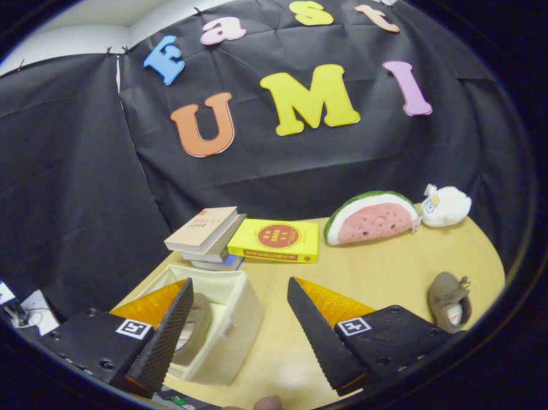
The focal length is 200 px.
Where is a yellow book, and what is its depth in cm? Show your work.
Position in the image: (276, 240)
Endpoints: (231, 237), (318, 243)
Apparent span = √((318 - 231)² + (243 - 237)²) = 87 px
Real span ≈ 26.7 cm
Depth = focal length · real span / apparent span = 200 · 26.7 / 87 = 61.4 cm
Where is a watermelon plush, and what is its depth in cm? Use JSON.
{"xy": [370, 215], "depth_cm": 46.6}
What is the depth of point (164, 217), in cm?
111.8
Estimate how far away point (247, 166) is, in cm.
87.4
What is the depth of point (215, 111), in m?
0.825
